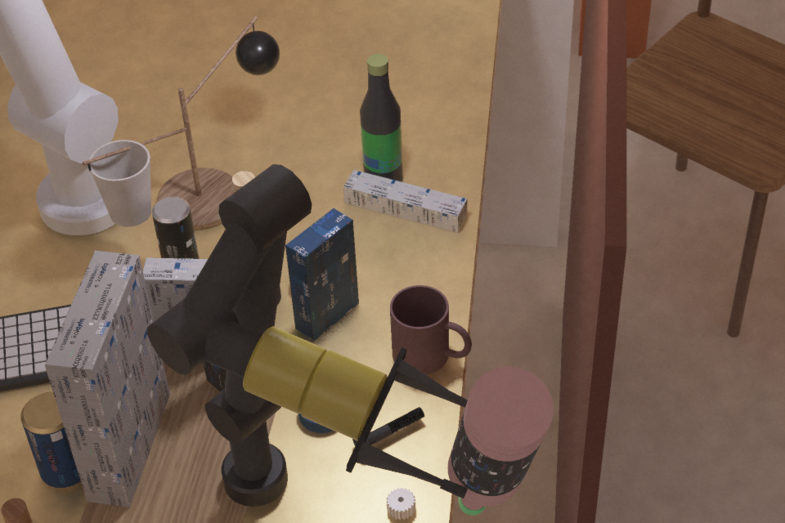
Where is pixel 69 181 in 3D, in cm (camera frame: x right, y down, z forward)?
(-47.4, -11.8, 217.1)

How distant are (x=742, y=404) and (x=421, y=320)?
128.2 cm

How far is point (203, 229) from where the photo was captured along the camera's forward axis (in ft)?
7.276

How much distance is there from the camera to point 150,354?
6.195 ft

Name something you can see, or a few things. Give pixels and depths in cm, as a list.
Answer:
- cup (124, 181): 201.1 cm
- bottle (499, 436): 130.0 cm

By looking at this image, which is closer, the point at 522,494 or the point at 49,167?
the point at 49,167

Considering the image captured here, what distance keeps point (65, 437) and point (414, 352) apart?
1.529 feet

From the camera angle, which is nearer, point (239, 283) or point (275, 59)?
point (239, 283)

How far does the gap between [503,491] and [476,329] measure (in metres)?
1.846

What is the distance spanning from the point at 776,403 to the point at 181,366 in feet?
6.318

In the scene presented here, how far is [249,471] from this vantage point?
1.838 meters

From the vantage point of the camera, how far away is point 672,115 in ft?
9.987

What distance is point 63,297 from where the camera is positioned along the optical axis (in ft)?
6.984

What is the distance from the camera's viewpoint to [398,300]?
1.991 metres

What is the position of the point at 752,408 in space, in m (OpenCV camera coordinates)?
(0.751, 0.306, 3.090)

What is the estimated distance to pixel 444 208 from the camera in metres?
2.180

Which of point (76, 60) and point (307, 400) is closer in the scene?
point (307, 400)

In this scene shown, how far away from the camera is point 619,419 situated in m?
3.081
